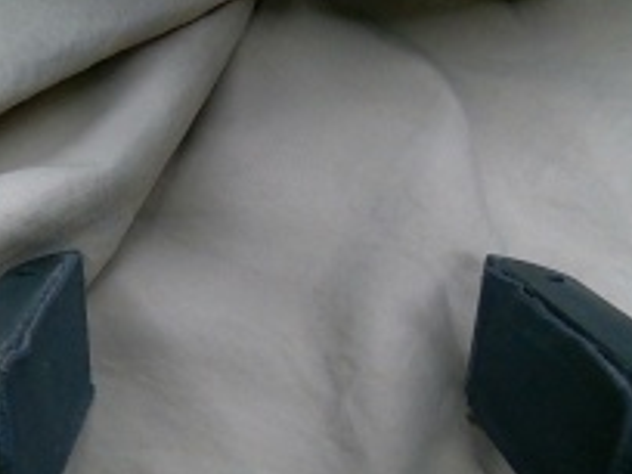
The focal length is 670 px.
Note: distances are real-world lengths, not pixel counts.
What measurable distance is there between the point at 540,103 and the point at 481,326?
0.232ft

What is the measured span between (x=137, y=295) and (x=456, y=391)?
5.1 centimetres

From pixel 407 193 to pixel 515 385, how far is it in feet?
0.133

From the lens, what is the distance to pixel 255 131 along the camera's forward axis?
12.9 centimetres

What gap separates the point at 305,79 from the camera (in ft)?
0.454

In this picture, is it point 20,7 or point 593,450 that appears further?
point 20,7

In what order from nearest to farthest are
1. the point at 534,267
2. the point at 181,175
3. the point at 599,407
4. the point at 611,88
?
the point at 599,407 < the point at 534,267 < the point at 181,175 < the point at 611,88

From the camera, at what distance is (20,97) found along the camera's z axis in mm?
106

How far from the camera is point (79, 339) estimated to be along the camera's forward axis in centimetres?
8.8

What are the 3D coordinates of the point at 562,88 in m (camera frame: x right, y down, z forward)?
(0.054, -0.033, 0.161)

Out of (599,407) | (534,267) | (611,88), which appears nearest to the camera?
(599,407)

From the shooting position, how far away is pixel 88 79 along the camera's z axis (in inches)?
4.74

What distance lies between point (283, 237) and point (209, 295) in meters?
0.017

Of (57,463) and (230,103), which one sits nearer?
(57,463)

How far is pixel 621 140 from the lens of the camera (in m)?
0.158

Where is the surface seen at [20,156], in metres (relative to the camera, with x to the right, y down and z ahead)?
(-0.050, -0.014, 0.110)

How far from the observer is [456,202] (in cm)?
11.6

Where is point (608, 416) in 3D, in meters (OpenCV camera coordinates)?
(0.030, 0.018, 0.072)

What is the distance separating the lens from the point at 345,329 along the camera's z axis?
0.335 ft

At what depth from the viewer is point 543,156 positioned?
0.137 metres

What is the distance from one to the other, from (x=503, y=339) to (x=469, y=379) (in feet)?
0.034

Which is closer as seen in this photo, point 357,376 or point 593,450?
point 593,450

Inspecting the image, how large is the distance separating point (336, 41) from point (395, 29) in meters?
0.015
